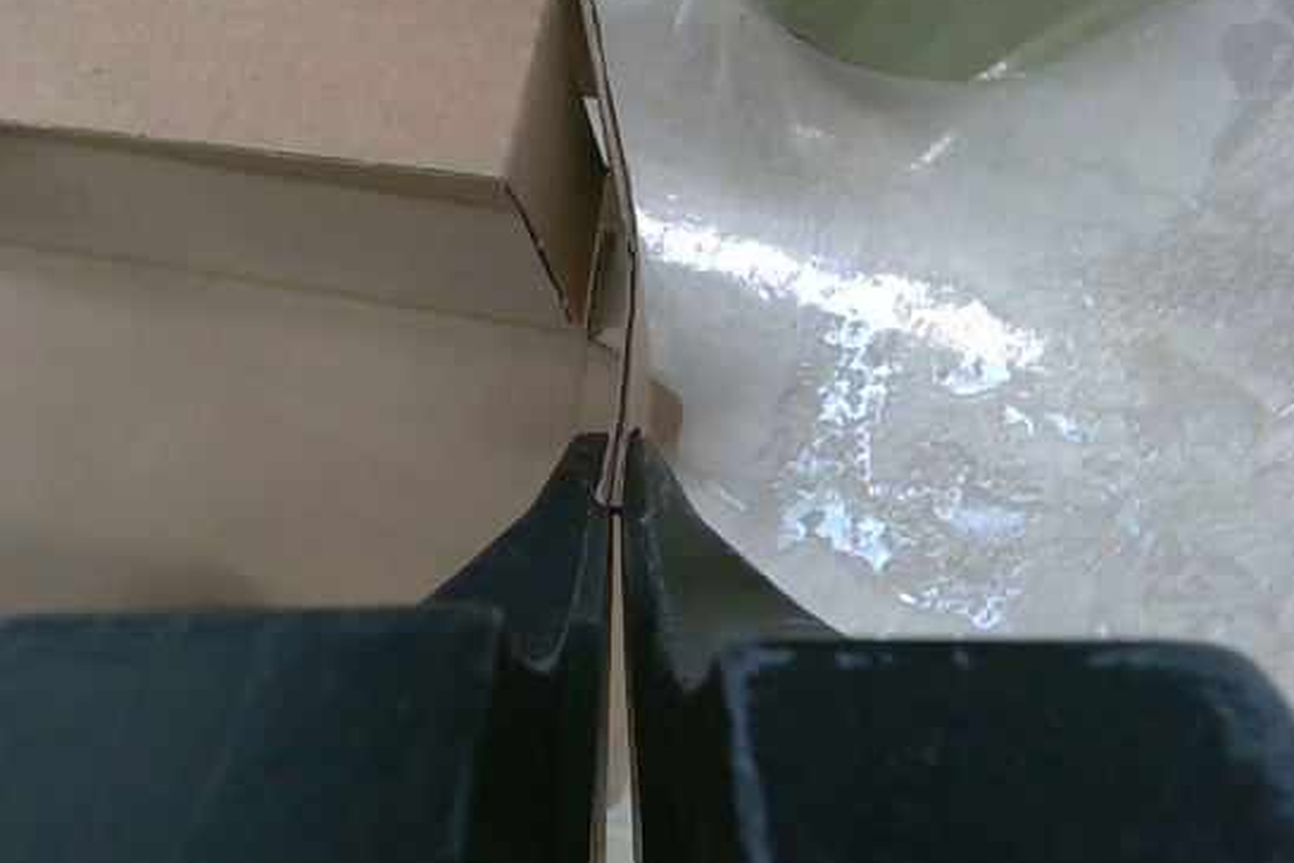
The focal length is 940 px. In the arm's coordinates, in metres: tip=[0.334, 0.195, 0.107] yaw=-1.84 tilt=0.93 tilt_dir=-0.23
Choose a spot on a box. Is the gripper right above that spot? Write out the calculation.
Box: pixel (243, 250)
Going straight down, the gripper lands at: (638, 429)
Gap right in the picture ≈ -0.103 m
Gap up in the picture ≈ 0.046 m
Picture right, in the arm's axes = (cos(yaw), sin(yaw)) = (cos(-1.84), sin(-1.84)) = (-0.266, -0.964)
Picture up, in the arm's axes = (-sin(yaw), cos(yaw)) = (0.964, -0.266)
Move = gap right · picture right + gap up · picture up = -0.103 · (-0.266, -0.964) + 0.046 · (0.964, -0.266) = (0.072, 0.087) m
Target = tip + move = (0.334, 0.195) + (0.072, 0.087) = (0.406, 0.282) m
Length of the move = √(0.072² + 0.087²) = 0.113 m
Lined up (within 0.02 m)? 0.113 ≥ 0.02, so no
